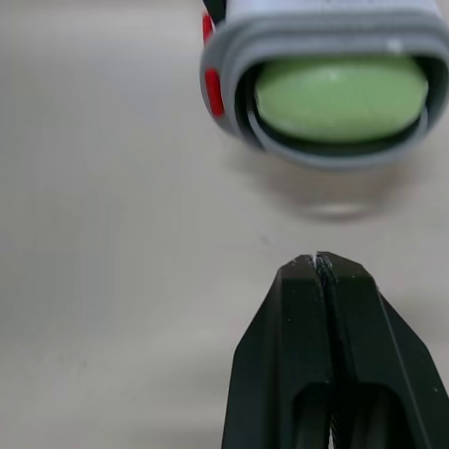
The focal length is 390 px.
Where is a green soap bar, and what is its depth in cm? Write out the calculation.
Position in the image: (323, 99)
Opposite edges: (257, 101), (425, 98)
Size in the image = sqrt((425 - 257)**2 + (101 - 98)**2) = 168 px
Physical size ~ 4.3 cm
Depth = focal length * physical size / size in the image = 390 * 4.3 / 168 = 10.0 cm
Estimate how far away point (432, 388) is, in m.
0.061
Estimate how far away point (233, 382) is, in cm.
6.3
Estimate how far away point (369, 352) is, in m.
0.061
